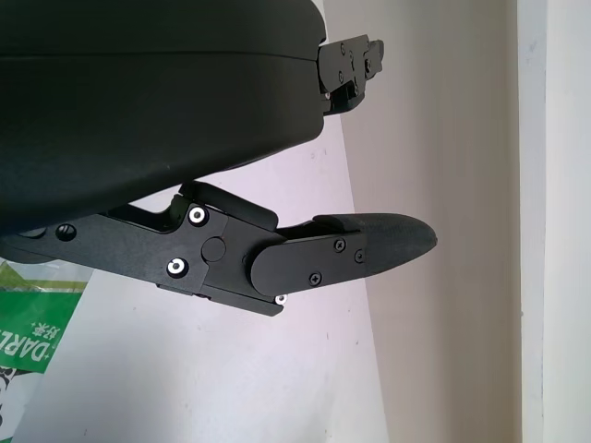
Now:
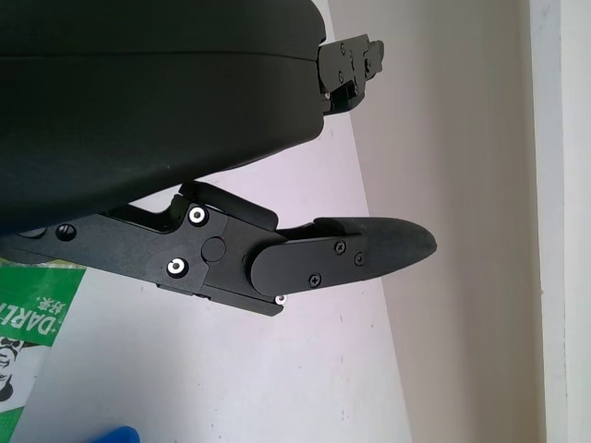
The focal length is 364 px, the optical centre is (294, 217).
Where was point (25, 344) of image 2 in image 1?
[17, 372]
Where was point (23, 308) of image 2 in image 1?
[18, 335]
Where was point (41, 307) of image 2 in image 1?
[35, 333]
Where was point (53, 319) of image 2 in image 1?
[47, 345]
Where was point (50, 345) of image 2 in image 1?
[42, 372]
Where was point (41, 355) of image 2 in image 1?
[32, 383]
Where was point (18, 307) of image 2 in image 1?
[12, 334]
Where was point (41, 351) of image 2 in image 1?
[33, 378]
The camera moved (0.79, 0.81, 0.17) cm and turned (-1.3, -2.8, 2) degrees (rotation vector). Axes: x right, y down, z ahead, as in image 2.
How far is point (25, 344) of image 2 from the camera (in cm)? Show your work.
In image 1: (17, 372)
Lens distortion: small
Corrected for the turn = (17, 372) rotated by (1.3, 2.8, -2) degrees = (52, 366)
Shift in x = 52 − 25 = 27 px
Pixels from centre = 52 − 294 = -242 px
Depth = (focal length × move right − pixels from centre × move ahead) / shift = (364 × 0.79 − (-242) × 0.17) / 27 = (287.56 − (-41.14)) / 27 = 328.7 / 27 = 12.2 cm
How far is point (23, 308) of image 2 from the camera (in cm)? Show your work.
In image 1: (18, 335)
Lens distortion: small
Corrected for the turn = (18, 335) rotated by (1.3, 2.8, -2) degrees = (51, 331)
Shift in x = 51 − 23 = 28 px
Pixels from centre = 51 − 294 = -243 px
Depth = (focal length × move right − pixels from centre × move ahead) / shift = (364 × 0.79 − (-243) × 0.17) / 28 = (287.56 − (-41.31)) / 28 = 328.87 / 28 = 11.7 cm
